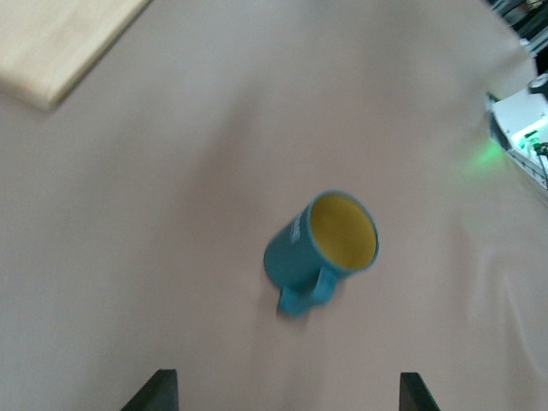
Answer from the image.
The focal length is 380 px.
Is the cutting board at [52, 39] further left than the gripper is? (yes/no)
Yes

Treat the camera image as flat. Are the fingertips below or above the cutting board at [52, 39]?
Below

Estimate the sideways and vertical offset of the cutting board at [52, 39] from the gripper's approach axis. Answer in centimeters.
Left by 23.3 centimeters and up by 23.0 centimeters

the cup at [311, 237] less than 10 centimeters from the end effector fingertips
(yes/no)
No

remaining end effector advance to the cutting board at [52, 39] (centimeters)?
20.5 centimeters

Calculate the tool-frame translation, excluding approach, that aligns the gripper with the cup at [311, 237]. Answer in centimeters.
Right by 0.9 centimeters and up by 4.8 centimeters

